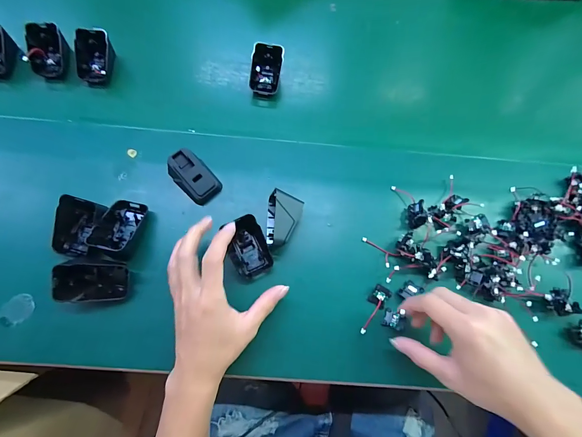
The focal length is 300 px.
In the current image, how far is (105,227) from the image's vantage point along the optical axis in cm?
34.7

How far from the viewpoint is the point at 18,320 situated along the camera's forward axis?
33.8 cm

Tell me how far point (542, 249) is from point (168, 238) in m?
0.452

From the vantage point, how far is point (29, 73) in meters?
0.424

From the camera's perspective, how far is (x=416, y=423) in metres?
0.436

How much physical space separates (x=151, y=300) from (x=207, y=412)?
0.484 ft

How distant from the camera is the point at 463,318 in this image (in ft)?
0.851

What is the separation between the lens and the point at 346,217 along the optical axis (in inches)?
15.44

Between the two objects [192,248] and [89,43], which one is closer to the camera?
[192,248]

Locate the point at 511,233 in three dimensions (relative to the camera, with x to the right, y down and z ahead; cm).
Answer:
(27.8, 2.0, 37.7)

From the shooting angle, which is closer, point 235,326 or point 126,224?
point 235,326

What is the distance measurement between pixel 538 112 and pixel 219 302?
40.85 inches

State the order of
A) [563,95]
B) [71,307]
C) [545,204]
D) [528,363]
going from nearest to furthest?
[528,363] < [71,307] < [545,204] < [563,95]

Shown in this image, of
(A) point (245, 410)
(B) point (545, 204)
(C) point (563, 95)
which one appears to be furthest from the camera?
(C) point (563, 95)

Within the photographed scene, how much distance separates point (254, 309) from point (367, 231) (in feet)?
0.573

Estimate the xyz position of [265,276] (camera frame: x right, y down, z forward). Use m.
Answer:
(-0.031, 0.071, 0.365)

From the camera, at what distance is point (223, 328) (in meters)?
0.293

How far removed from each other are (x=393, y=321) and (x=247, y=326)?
0.167 m

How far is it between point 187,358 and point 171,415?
6.1 centimetres

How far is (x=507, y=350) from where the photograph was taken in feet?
0.816

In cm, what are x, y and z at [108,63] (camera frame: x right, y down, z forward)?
(-26.3, -22.2, 42.9)

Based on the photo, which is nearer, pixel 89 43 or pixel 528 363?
pixel 528 363

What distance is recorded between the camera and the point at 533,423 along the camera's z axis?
9.35 inches
